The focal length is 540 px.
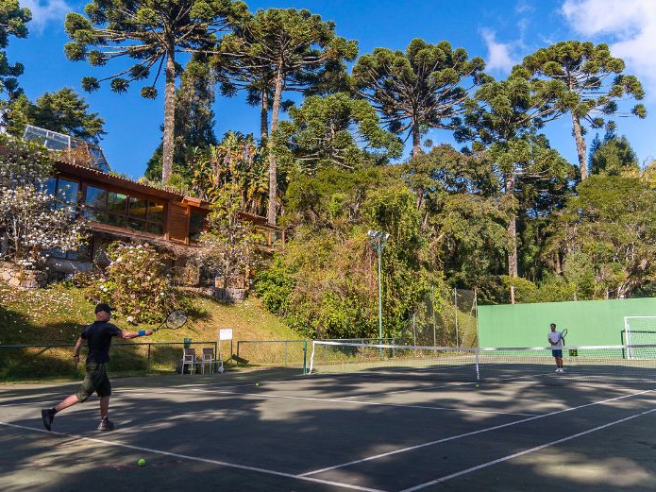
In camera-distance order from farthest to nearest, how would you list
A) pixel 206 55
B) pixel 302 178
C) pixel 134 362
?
pixel 206 55 > pixel 302 178 > pixel 134 362

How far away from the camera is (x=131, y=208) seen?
32688 millimetres

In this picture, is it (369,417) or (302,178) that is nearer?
(369,417)

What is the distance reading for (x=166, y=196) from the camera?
34.1m

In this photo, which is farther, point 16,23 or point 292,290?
point 16,23

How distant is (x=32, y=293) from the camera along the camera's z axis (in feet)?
71.3

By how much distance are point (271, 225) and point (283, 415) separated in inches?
1179

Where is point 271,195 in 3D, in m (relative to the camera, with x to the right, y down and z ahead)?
(-4.36, -3.85, 41.62)

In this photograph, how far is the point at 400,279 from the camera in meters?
30.9

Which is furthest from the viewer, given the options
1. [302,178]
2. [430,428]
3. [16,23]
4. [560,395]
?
[16,23]

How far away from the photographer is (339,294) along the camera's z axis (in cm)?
2903

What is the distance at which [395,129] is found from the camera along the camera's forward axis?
54827mm

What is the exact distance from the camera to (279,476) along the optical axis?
552 cm

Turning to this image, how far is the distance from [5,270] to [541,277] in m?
48.8

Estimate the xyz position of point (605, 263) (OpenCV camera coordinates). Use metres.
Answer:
(20.81, 1.34, 41.30)

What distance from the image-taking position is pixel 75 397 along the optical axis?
26.4 feet

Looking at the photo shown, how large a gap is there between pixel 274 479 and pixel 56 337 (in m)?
17.2

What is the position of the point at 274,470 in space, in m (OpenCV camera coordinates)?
(-0.57, 2.38, 5.74)

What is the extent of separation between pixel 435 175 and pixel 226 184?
55.3ft

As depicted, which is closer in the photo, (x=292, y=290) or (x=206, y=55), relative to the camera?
(x=292, y=290)

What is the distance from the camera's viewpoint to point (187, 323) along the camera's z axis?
25.6 metres

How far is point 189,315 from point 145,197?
35.2 ft

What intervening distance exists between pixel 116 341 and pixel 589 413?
50.8 ft
